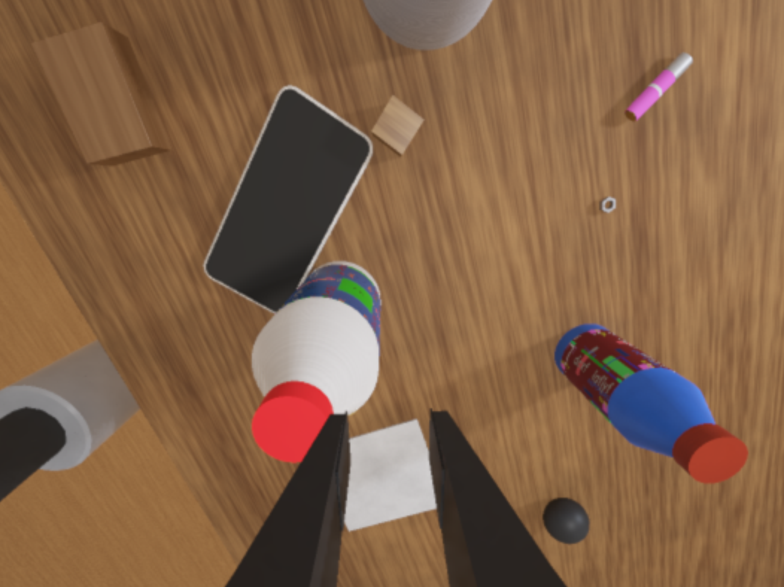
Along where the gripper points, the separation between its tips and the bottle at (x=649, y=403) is 11.1cm.
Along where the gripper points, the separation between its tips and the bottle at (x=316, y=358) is 6.7cm.
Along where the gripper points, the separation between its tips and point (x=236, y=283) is 21.9cm.
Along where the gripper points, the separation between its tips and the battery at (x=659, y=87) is 22.0cm.
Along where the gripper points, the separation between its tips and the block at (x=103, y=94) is 20.4cm.
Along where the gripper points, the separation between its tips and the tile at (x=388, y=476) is 21.9cm.
